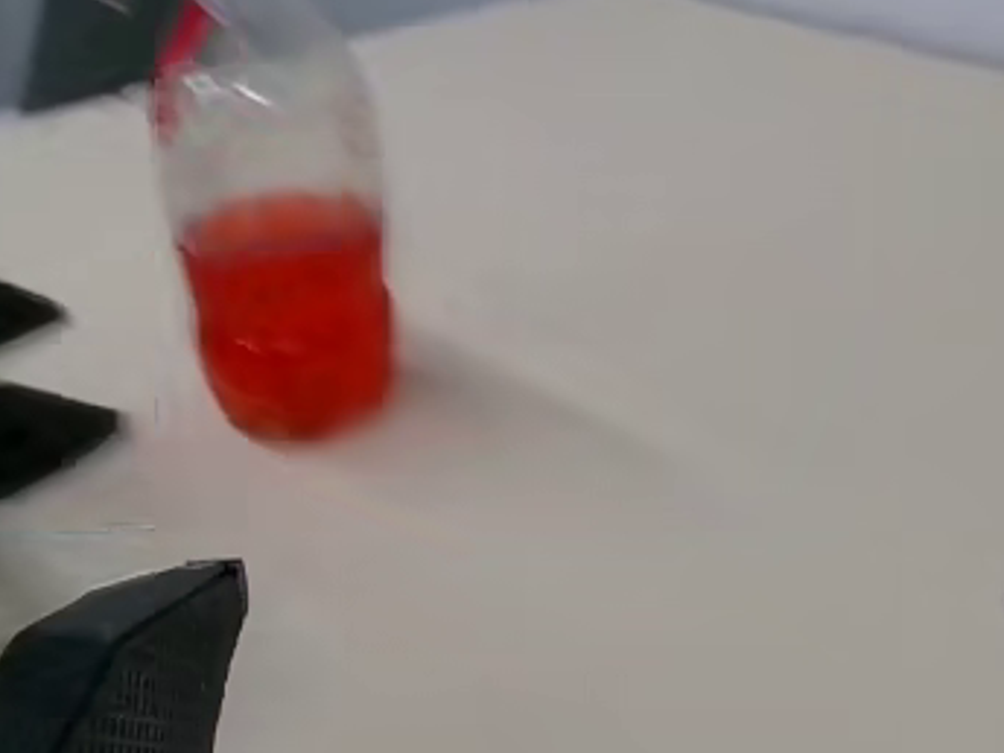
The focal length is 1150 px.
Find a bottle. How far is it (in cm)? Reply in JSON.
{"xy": [275, 194], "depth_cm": 32.0}
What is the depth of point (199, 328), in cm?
34.8
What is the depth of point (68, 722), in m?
0.068
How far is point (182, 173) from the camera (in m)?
0.313
